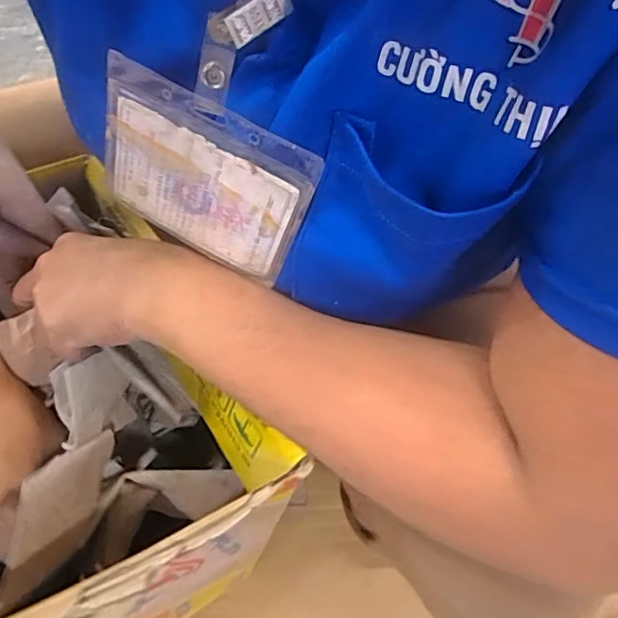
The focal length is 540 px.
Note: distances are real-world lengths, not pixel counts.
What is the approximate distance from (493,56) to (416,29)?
25 millimetres

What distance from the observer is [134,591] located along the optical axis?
0.227 metres

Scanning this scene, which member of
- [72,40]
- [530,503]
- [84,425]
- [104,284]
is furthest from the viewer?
[84,425]

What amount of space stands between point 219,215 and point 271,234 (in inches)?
1.03

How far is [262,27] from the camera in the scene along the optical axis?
0.574 ft

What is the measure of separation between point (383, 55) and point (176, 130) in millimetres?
90

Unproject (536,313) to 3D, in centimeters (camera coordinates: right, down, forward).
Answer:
(7.3, 0.0, 19.1)

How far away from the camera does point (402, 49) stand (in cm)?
17.5

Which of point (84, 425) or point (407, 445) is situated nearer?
point (407, 445)

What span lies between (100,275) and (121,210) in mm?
85

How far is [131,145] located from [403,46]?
0.128m

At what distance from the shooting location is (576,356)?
6.95 inches

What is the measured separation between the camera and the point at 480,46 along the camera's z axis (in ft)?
0.533

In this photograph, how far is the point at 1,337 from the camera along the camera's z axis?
309mm

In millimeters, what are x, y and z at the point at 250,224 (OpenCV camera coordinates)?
(-27, -38, 238)

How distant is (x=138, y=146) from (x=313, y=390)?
0.433ft

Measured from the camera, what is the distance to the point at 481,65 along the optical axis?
16.6 centimetres

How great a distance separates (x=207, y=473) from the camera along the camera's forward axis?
349 mm

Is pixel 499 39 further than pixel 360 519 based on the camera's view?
No

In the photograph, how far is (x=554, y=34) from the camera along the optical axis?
0.147 m

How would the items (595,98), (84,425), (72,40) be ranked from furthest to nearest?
(84,425) > (72,40) > (595,98)

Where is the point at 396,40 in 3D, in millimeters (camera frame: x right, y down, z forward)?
(28, -88, 174)

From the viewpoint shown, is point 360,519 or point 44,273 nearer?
point 44,273
